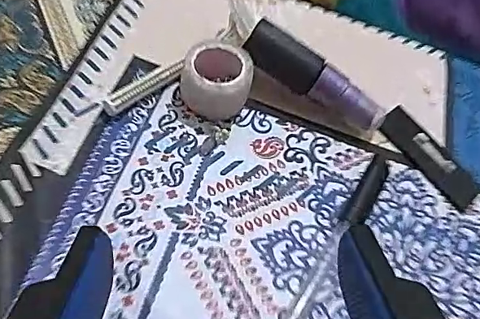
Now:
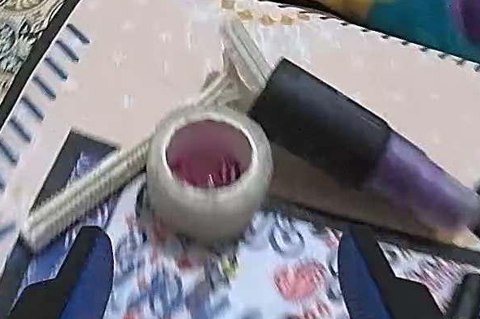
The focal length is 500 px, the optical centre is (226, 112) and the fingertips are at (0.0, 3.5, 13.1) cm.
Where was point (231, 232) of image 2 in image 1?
[228, 115]
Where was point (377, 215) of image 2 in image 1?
[318, 117]
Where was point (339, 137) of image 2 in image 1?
[293, 63]
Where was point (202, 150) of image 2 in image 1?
[213, 65]
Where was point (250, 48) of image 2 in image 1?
[245, 13]
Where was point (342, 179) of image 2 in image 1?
[296, 91]
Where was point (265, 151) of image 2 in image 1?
[250, 67]
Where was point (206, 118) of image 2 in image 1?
[217, 47]
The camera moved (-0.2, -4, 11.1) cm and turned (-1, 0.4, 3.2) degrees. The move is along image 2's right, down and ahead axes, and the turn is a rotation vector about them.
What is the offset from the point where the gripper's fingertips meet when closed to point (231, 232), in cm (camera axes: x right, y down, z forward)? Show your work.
Same point in image 1: (228, 115)
Lens distortion: small
Corrected for the turn = (228, 115) rotated by (1, -0.4, -3.2) degrees = (224, 106)
Disparity in y = 106 - 232 = -126 px
Pixels from centre = 106 - 112 = -6 px
Depth = (focal length * move down - pixels from centre * move ahead) / disparity = (500 * (-4) - (-6) * 11.1) / (-126) = (-2000 - (-66.6)) / (-126) = -1933.4 / (-126) = 15.3 cm
Right of the camera = (x - centre x) * depth / focal length = (231 - 226) * 15.3 / 500 = 0.2 cm
Down from the camera = (y - centre y) * depth / focal length = (232 - 112) * 15.3 / 500 = 3.7 cm
Offset = (right, down, depth) - fingertips = (0.2, 3.7, 15.3) - (0.0, 3.5, 13.1) = (0.2, 0.2, 2.2) cm
Between the fingers? no
